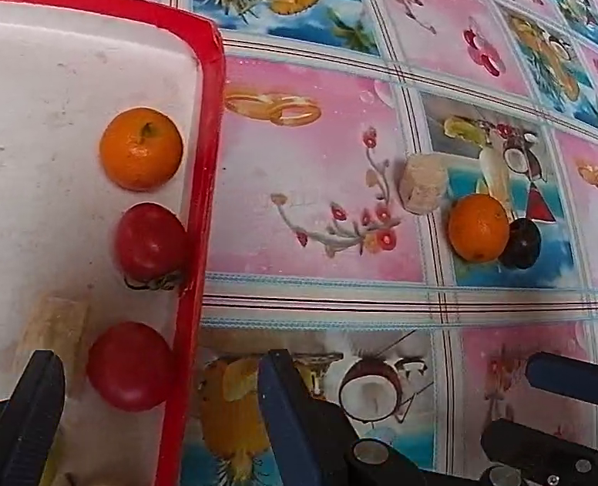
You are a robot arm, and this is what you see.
<question>How far is the spot at pixel 119,276 away from the red tray seen at 188,350 in centimeters?</question>
<answer>roughly 4.7 centimetres</answer>
<question>Which of the two, the spot at pixel 119,276 or the spot at pixel 301,323, is further from the camera?</question>
<answer>That's the spot at pixel 301,323.</answer>
<question>The red tray seen at 188,350: less than 9 centimetres from camera?</question>
<answer>No</answer>
